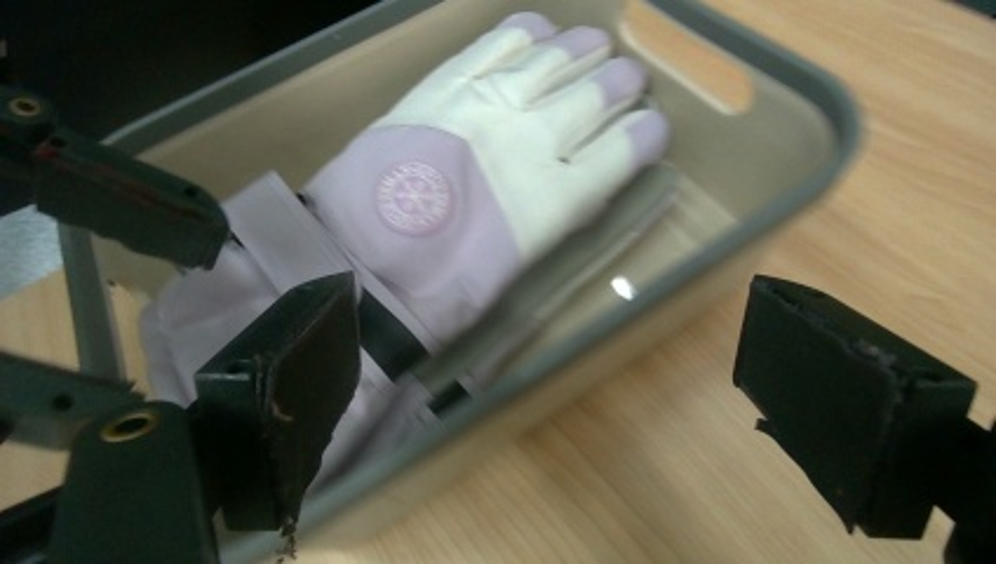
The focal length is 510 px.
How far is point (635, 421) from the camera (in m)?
0.215
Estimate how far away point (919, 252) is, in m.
0.236
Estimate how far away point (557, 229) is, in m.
0.198
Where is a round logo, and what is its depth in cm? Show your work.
Position in the image: (412, 189)
Opposite edges: (377, 198), (452, 198)
Apparent size = 452 - 377 = 75 px
Actual size ≈ 2.9 cm
Distance from the camera = focal length * actual size / apparent size = 510 * 2.9 / 75 = 19.7 cm
